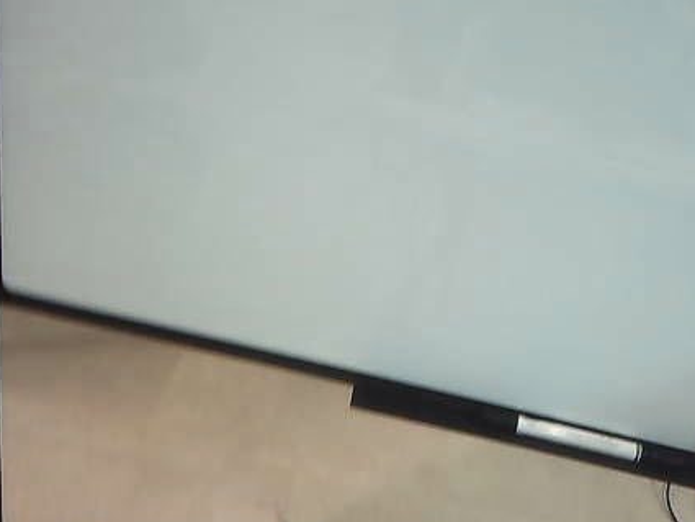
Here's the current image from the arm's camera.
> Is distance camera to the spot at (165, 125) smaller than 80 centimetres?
Yep.
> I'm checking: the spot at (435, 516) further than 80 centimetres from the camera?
Yep.
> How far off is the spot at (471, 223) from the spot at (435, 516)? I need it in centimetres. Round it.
103 centimetres.
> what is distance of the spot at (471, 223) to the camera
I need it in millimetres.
550 millimetres.
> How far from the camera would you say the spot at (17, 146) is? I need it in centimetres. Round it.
57 centimetres.
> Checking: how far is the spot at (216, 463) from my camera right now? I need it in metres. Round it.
1.45 metres.
